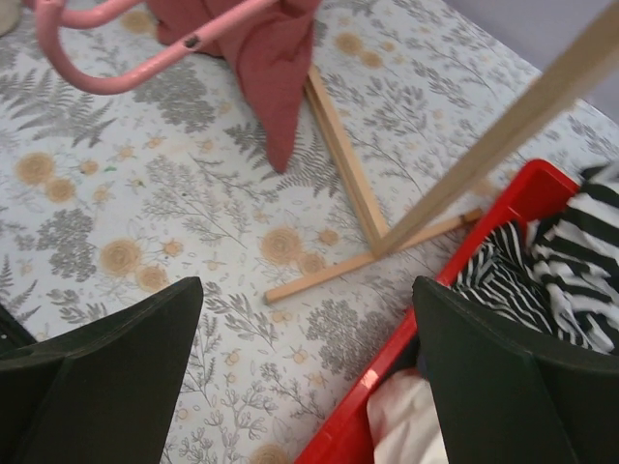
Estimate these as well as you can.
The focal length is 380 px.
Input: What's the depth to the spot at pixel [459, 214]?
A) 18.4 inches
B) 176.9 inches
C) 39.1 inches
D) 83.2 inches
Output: A)
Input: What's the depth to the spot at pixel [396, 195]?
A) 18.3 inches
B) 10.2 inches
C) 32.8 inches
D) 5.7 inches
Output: A)
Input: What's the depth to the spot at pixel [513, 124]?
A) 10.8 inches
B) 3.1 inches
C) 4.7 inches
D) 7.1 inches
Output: D)
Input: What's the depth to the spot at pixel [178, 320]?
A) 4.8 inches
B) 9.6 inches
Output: A)
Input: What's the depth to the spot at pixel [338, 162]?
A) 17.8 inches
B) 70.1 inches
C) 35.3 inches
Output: A)
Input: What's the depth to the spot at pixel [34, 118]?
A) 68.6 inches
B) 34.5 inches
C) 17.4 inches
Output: C)
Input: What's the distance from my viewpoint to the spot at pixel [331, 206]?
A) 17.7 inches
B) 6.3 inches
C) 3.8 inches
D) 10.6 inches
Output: A)
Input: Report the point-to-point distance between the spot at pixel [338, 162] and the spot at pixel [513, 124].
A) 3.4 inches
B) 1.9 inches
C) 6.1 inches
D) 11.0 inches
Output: D)
